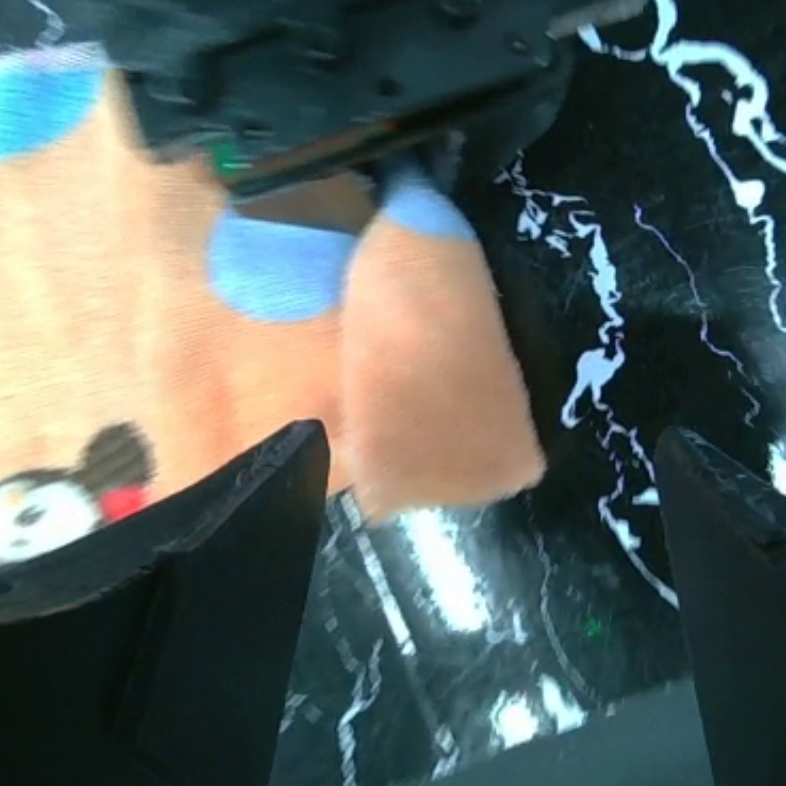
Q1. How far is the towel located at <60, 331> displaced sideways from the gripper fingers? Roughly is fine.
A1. It comes to 11 cm to the left.

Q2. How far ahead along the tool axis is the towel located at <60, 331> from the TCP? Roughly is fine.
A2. Approximately 6 cm.

